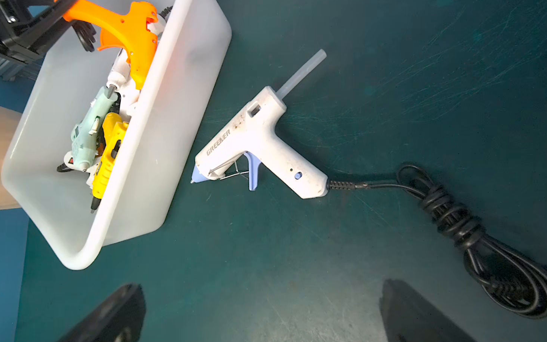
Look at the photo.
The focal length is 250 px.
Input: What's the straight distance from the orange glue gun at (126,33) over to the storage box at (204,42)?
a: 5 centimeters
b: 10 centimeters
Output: b
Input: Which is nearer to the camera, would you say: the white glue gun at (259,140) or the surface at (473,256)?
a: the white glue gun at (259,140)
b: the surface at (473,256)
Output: b
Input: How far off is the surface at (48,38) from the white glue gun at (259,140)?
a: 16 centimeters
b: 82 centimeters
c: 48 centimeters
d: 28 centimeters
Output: d
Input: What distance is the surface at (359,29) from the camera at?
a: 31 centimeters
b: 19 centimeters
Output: a
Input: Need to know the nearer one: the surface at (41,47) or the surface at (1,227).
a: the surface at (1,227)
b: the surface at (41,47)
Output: b
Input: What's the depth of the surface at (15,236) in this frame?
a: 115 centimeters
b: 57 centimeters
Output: b
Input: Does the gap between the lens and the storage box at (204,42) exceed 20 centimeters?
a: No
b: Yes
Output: b
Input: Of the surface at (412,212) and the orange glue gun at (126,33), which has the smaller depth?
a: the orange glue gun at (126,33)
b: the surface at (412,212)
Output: b
